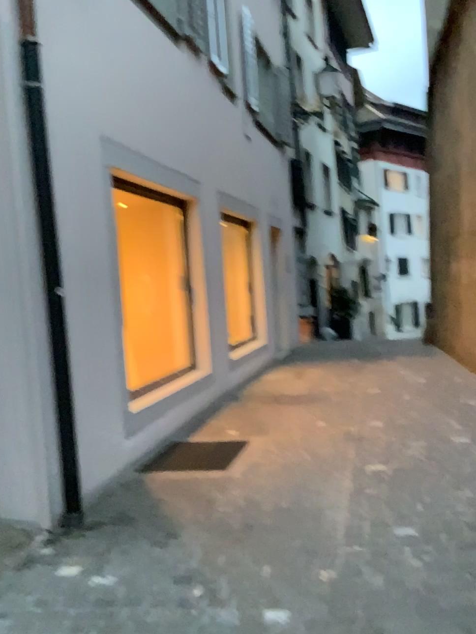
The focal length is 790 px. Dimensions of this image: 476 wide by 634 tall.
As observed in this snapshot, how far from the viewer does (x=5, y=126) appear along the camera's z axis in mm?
4053

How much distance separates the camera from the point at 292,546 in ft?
12.4

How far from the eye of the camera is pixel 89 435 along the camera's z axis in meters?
4.39

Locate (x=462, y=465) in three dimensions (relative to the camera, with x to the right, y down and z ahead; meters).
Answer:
(1.42, 0.94, 4.94)

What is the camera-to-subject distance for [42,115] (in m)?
4.06

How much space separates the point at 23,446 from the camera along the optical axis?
416 centimetres

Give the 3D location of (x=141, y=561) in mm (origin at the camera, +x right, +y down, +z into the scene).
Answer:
(-450, 1143, 3673)

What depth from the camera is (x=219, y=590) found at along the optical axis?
10.8 ft

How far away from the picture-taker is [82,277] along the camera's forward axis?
14.1ft

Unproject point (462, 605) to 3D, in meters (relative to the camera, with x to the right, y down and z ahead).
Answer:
(0.85, 1.10, 2.96)

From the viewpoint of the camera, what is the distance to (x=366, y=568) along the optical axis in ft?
11.3

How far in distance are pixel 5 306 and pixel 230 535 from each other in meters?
1.66

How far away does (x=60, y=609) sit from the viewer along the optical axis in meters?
3.16
